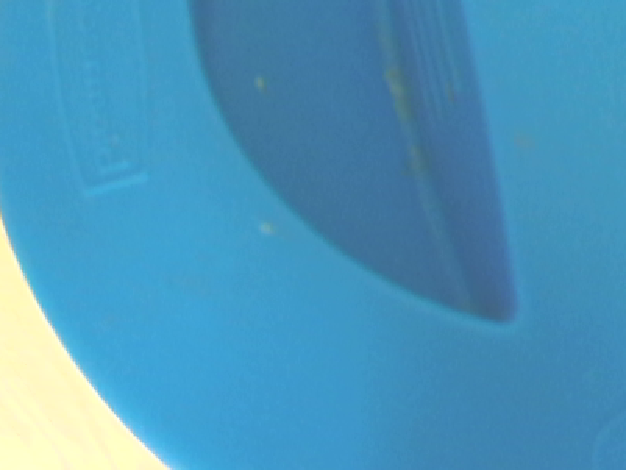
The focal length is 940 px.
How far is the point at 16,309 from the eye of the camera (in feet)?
1.221

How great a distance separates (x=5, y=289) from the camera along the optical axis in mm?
366

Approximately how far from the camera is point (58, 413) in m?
0.406

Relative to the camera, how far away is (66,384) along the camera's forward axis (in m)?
0.399
